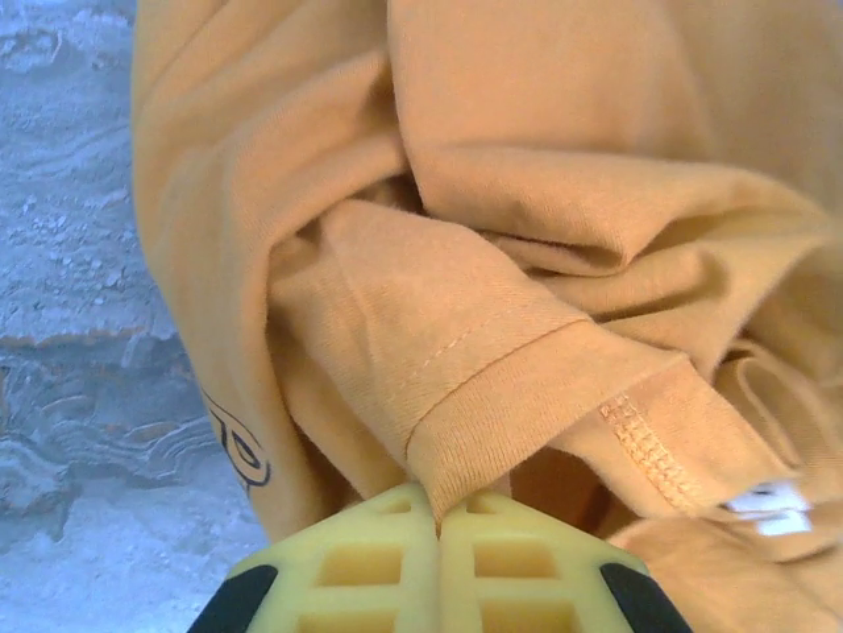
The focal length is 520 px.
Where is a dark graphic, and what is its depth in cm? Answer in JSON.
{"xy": [246, 455], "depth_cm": 12.2}
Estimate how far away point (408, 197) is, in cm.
11.1
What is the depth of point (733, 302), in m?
0.100
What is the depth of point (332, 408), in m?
0.103
